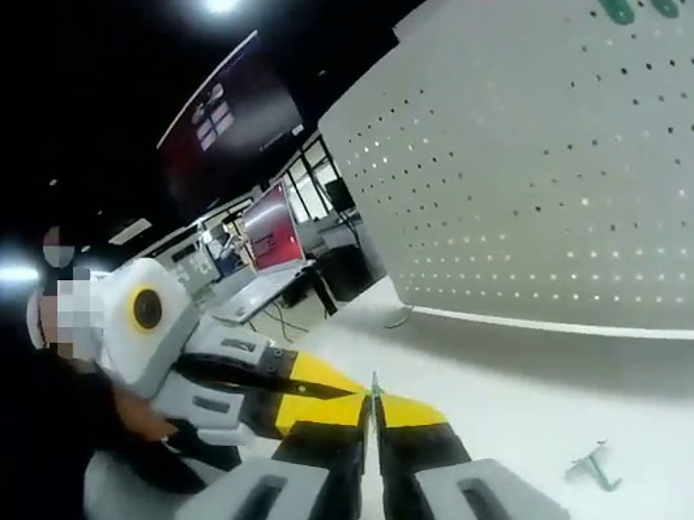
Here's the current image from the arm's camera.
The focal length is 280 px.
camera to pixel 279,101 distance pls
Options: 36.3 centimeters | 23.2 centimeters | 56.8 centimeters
56.8 centimeters
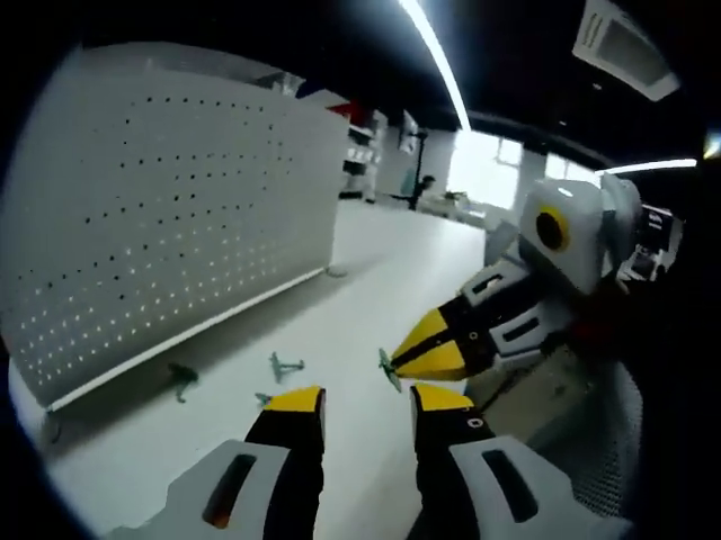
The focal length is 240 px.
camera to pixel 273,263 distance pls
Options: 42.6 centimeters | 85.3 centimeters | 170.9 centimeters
42.6 centimeters
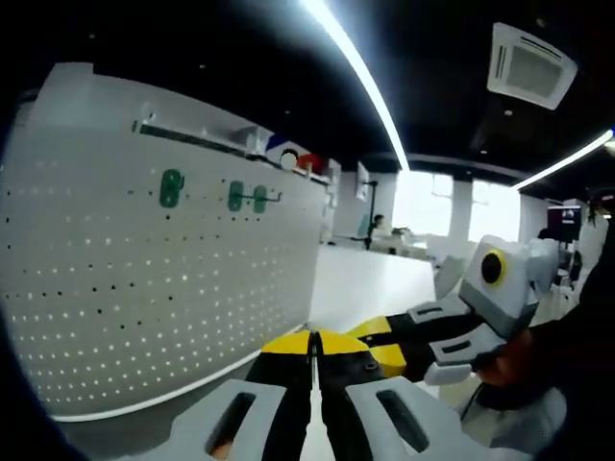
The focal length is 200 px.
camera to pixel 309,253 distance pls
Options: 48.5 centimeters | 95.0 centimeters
48.5 centimeters
